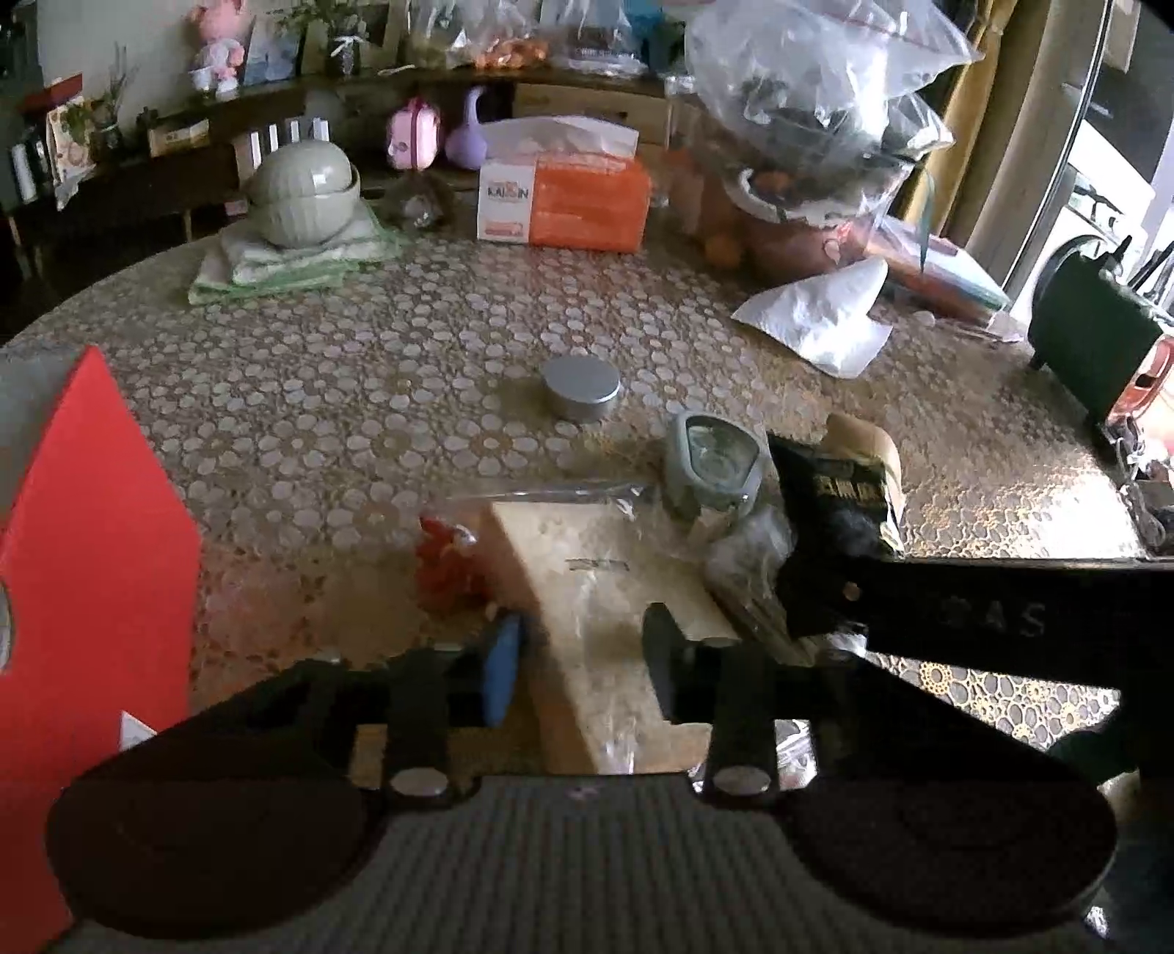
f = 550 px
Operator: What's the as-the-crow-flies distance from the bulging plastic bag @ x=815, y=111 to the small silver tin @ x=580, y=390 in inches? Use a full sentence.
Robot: The 3D distance between the bulging plastic bag @ x=815, y=111 and the small silver tin @ x=580, y=390 comes to 10.4 inches.
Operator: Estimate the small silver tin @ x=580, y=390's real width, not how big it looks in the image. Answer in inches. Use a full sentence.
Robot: For the small silver tin @ x=580, y=390, the width is 1.5 inches.
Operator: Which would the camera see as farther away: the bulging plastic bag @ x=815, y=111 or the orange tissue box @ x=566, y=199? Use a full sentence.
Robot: Of the two, the bulging plastic bag @ x=815, y=111 and the orange tissue box @ x=566, y=199, the farther is the orange tissue box.
